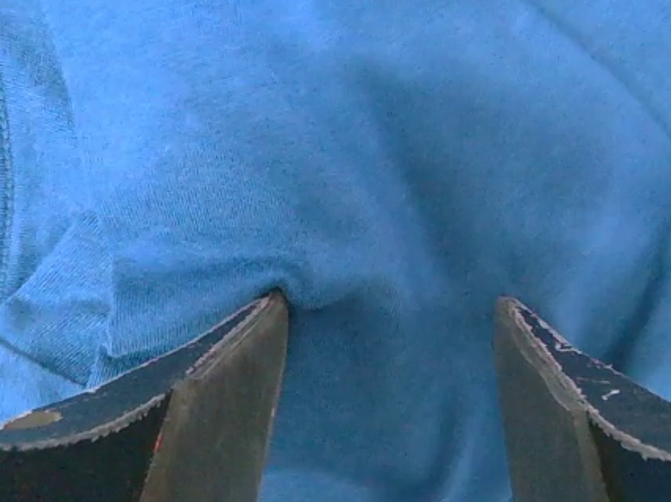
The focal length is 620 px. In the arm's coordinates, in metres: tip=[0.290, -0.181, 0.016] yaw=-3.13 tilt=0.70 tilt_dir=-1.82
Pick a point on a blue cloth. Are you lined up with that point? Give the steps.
Blue cloth: at (402, 90)
Where the gripper would land, going straight down: (386, 307)
Offset right in the image ≈ 0.004 m
Offset up in the image ≈ 0.052 m
Image right, in the arm's axes = (cos(yaw), sin(yaw)) = (cos(-3.13), sin(-3.13)) = (-1.000, -0.012)
Image up, in the arm's axes = (-sin(yaw), cos(yaw)) = (0.012, -1.000)
Move = offset right * image right + offset up * image up = 0.004 * (-1.000, -0.012) + 0.052 * (0.012, -1.000) = (-0.003, -0.052) m
New position = tip + move = (0.290, -0.181) + (-0.003, -0.052) = (0.287, -0.233) m
Length of the move = sqrt((-0.003)^2 + (-0.052)^2) = 0.052 m
Lined up (within 0.02 m)? 0.052 >= 0.02, so no
